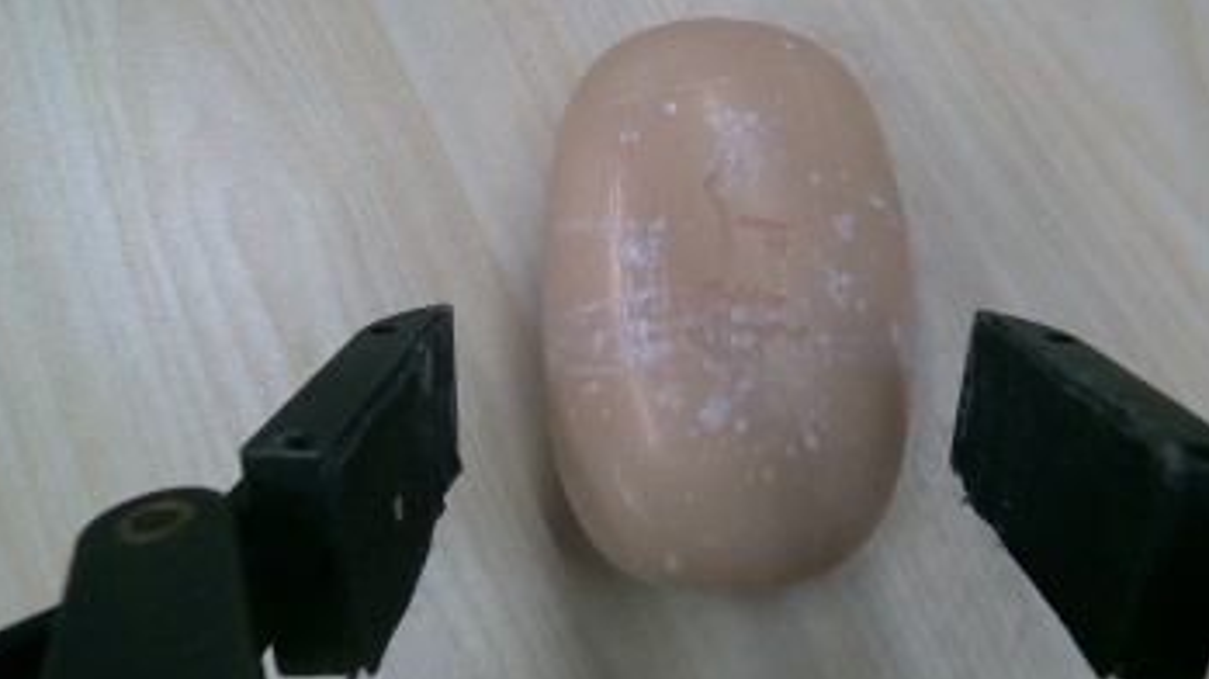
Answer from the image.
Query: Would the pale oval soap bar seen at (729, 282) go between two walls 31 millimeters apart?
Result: no
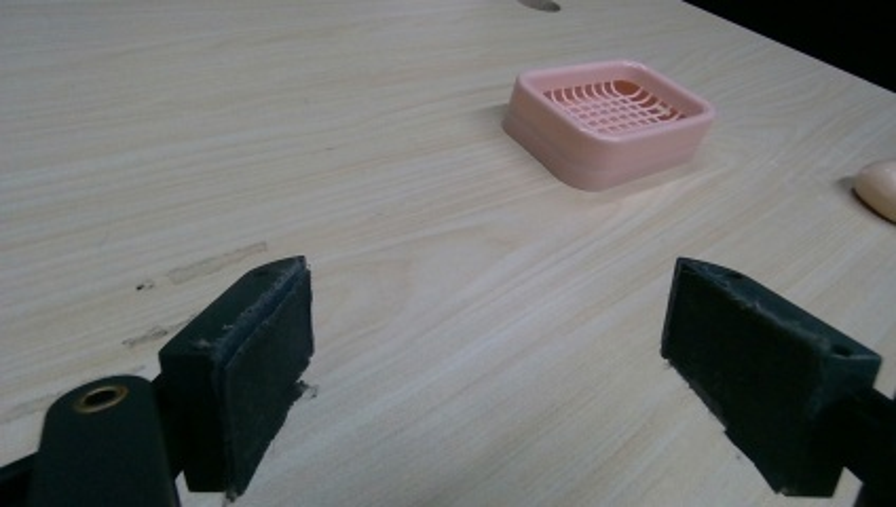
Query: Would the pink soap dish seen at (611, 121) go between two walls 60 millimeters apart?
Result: no
